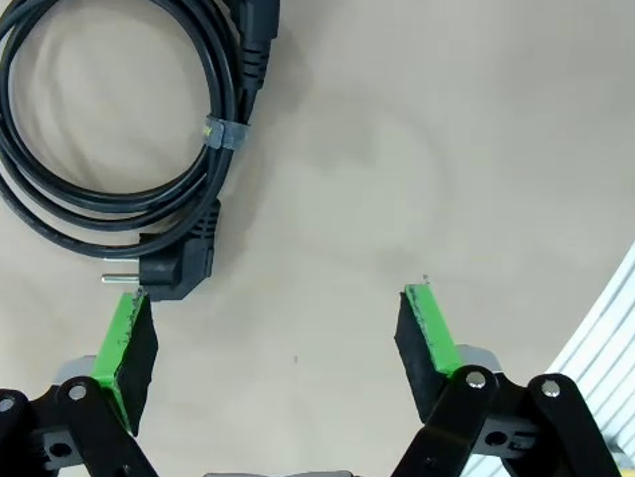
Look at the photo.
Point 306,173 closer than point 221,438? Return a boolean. true
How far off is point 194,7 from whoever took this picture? approximately 19.9 centimeters
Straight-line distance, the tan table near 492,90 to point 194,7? approximately 14.8 centimeters
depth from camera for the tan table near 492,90 approximately 22.3 centimeters
